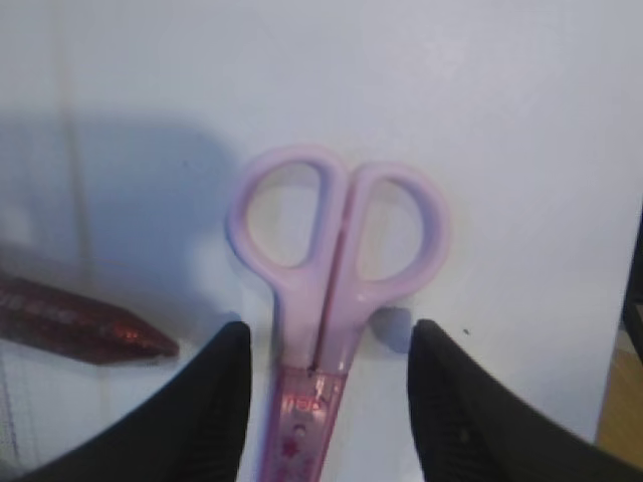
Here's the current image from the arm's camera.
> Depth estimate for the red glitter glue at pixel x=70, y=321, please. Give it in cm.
11 cm
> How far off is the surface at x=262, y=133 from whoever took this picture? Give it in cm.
12 cm
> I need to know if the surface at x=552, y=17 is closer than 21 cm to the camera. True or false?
true
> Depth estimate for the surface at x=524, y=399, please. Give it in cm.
14 cm
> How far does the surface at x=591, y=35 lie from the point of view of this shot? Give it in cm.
12 cm
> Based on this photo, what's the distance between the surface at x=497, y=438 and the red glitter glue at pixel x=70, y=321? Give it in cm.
9 cm
